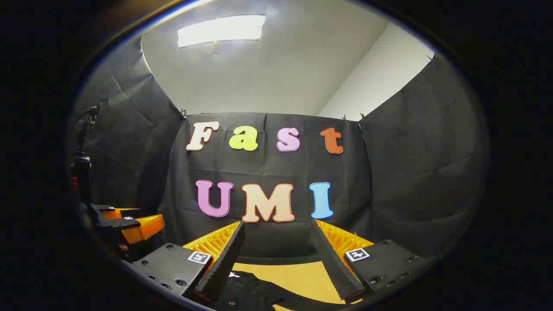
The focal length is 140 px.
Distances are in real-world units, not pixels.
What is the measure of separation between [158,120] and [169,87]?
2022mm

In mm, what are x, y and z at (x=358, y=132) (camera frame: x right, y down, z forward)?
(822, -398, 1163)

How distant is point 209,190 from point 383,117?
1.567 meters

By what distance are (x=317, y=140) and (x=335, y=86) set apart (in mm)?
1859

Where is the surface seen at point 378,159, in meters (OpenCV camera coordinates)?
(0.865, -0.093, 0.947)

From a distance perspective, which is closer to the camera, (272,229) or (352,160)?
(272,229)

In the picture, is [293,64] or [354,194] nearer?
[354,194]

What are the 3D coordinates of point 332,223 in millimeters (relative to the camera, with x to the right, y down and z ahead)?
(401, 423, 855)

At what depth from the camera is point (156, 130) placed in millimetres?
759

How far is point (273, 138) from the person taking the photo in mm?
1078

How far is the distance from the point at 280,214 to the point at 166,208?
895 millimetres

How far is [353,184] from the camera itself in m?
0.971

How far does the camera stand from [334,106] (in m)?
2.197

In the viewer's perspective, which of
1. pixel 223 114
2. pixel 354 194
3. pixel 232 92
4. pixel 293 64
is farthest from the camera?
pixel 232 92

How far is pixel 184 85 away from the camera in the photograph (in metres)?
1.822

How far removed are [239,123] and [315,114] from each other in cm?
239.2

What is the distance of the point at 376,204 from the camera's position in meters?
0.879

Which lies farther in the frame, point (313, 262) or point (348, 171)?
point (348, 171)

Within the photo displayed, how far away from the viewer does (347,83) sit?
1.750 meters

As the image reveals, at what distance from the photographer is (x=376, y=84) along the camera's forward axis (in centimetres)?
113.8

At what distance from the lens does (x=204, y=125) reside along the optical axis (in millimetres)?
1081

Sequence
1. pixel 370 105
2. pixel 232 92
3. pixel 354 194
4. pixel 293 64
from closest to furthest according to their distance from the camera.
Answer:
pixel 354 194
pixel 370 105
pixel 293 64
pixel 232 92

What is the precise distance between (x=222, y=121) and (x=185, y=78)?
183.1 centimetres
